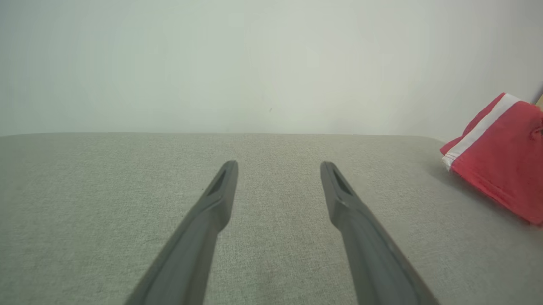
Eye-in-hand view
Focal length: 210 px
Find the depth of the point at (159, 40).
18.2 inches
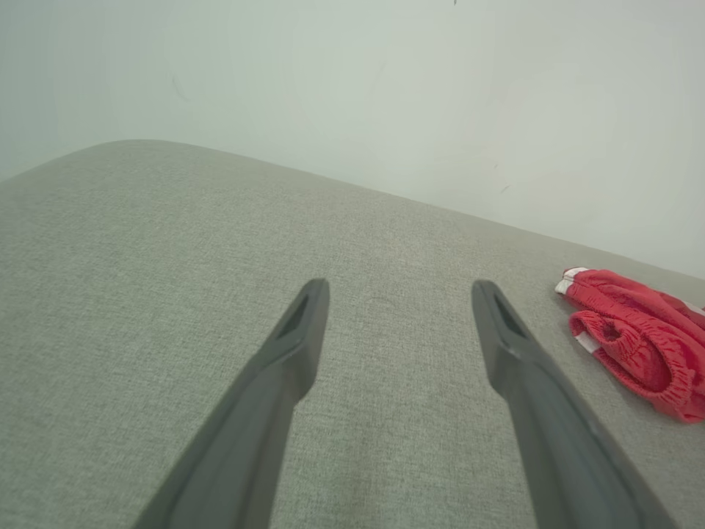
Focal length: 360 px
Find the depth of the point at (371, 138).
24.6 inches
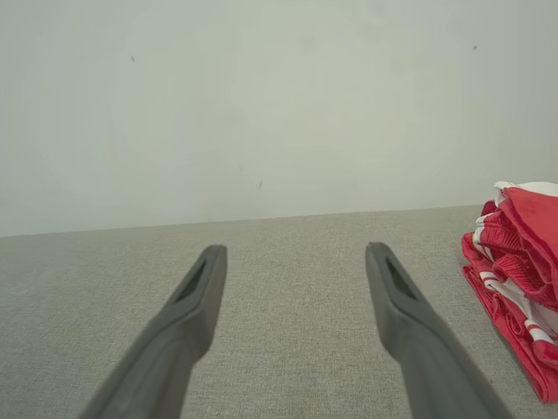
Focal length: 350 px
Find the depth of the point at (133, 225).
30.0 inches
